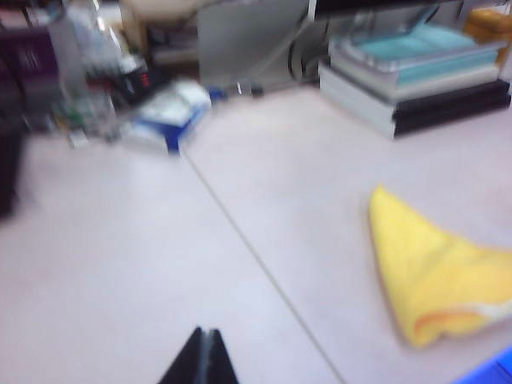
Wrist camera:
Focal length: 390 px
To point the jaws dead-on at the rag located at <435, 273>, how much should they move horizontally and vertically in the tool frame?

7.5 inches right, 7.1 inches down.

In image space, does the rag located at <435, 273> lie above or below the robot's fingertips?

Above.

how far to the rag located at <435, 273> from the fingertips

13.5 inches.

